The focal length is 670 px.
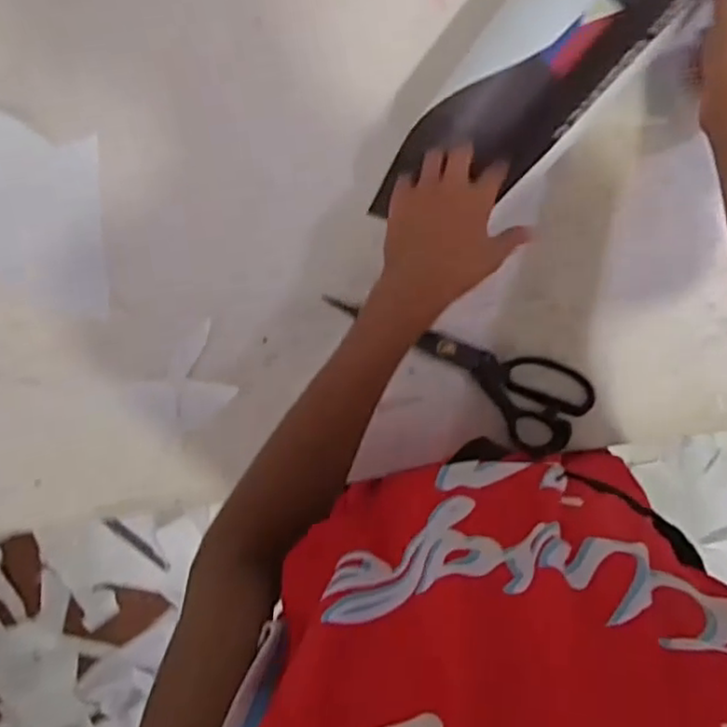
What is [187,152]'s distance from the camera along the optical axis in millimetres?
604

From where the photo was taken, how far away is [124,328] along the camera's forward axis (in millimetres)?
617

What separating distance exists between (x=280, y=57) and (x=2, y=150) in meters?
0.278

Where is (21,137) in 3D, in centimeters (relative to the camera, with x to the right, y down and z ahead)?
(-32.0, -21.2, 62.9)

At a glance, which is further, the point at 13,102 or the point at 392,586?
the point at 13,102

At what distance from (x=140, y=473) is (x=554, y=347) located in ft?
1.298

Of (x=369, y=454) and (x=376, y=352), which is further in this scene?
(x=369, y=454)

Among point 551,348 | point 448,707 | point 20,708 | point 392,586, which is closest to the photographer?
point 448,707

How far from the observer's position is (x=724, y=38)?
47.4 cm

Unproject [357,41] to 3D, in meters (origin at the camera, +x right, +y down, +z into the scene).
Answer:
(-0.005, -0.287, 0.599)

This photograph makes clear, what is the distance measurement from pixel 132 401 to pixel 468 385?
30.7 centimetres

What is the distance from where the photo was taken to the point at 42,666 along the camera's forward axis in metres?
1.482

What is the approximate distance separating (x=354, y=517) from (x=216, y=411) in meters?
0.212

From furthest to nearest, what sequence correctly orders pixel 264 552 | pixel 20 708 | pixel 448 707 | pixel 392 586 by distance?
pixel 20 708 → pixel 264 552 → pixel 392 586 → pixel 448 707

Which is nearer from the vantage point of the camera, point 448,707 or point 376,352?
point 448,707

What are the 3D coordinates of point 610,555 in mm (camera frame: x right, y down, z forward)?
(126, 98, 342)

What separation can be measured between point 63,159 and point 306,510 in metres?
0.398

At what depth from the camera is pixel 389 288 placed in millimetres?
512

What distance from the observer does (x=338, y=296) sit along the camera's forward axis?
1.970 feet

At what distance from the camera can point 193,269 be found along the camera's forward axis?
24.08 inches

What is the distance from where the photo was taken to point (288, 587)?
40.4cm

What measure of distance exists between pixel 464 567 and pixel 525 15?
432 mm

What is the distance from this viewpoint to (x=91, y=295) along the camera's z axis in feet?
2.060
